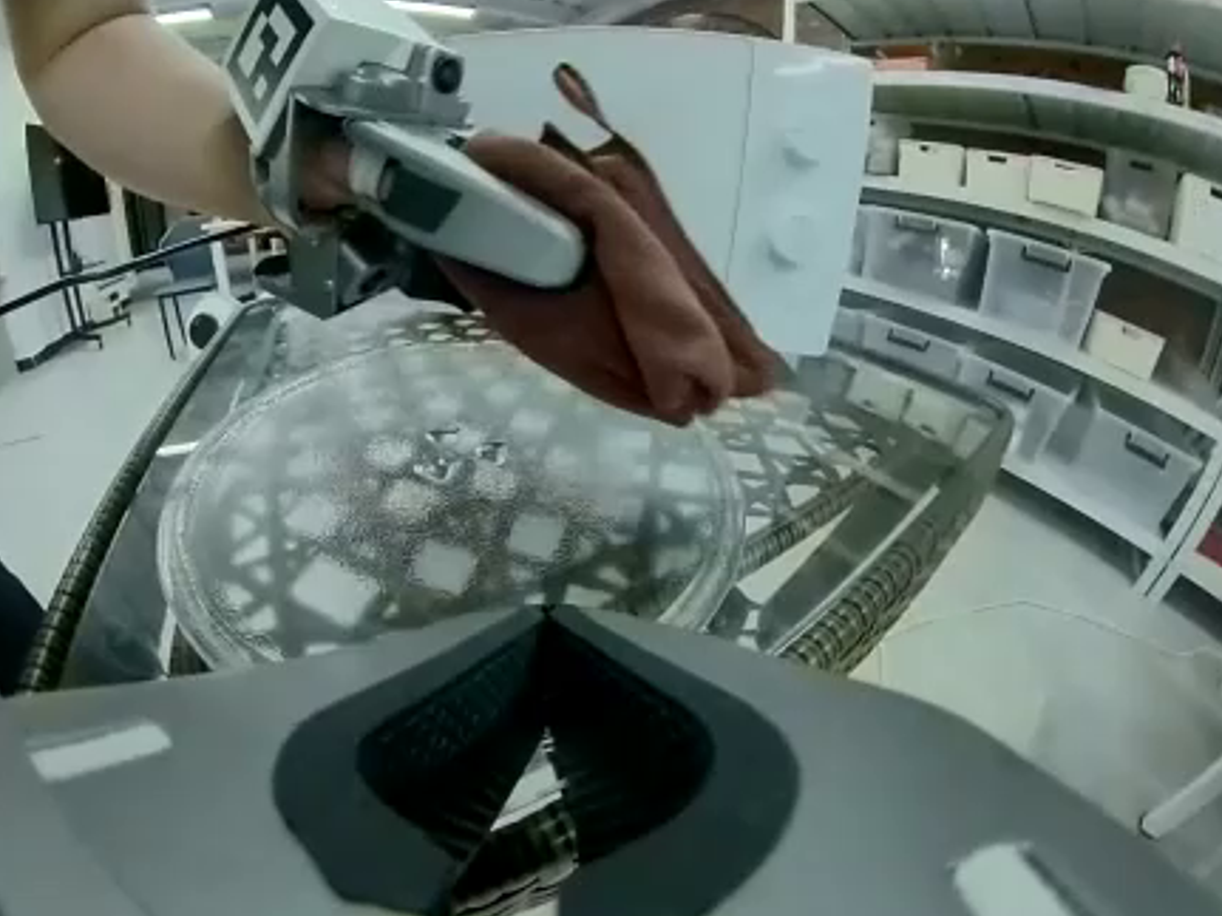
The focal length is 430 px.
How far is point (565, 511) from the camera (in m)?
0.183
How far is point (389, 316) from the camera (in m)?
0.452
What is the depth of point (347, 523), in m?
0.165
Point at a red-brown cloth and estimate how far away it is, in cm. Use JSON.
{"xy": [650, 336], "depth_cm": 13.1}
